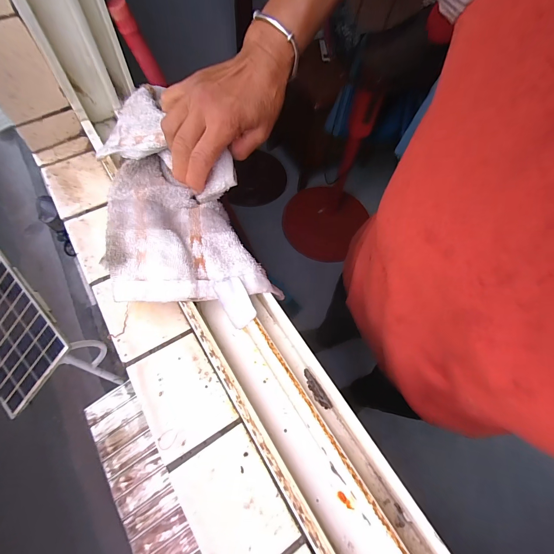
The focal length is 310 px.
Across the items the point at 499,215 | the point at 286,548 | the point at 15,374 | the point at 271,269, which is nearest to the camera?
the point at 499,215

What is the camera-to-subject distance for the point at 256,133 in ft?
1.03

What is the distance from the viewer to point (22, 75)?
14.32 inches

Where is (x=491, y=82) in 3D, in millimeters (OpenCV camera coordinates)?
(114, -103, 164)

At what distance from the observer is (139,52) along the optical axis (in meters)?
0.37

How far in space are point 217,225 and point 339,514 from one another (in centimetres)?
27.9

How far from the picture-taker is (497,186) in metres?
0.17

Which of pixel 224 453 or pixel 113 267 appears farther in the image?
pixel 113 267

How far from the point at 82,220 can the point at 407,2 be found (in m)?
0.71

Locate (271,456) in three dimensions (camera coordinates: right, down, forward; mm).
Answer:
(-5, 138, 238)

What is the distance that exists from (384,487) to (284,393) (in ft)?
0.36

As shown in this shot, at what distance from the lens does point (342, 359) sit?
3.565 feet

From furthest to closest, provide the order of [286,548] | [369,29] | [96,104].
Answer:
1. [369,29]
2. [96,104]
3. [286,548]

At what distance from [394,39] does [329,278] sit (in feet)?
3.00

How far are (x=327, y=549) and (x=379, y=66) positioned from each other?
944mm

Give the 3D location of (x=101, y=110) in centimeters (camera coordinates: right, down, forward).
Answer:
(-23.9, -22.7, 42.2)

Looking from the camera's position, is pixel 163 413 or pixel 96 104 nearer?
pixel 163 413

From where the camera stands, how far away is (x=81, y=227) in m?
0.38

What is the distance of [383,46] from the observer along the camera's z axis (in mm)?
714

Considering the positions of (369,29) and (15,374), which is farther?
(15,374)

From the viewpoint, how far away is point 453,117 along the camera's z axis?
18.9cm

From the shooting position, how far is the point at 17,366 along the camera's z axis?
2.17 meters

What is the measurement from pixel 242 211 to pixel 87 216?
45.02 inches
